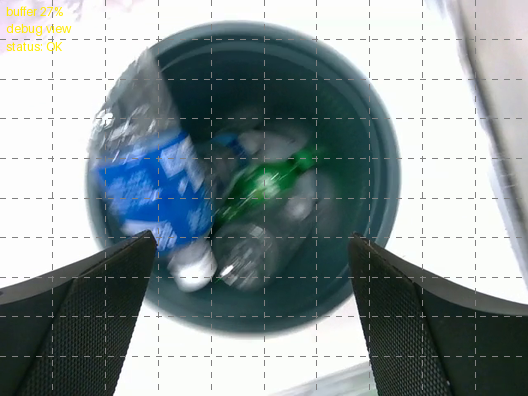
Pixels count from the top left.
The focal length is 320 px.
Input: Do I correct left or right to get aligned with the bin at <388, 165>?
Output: right
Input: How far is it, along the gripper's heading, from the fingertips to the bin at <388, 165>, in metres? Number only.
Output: 0.086
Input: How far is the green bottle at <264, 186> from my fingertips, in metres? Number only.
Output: 0.279
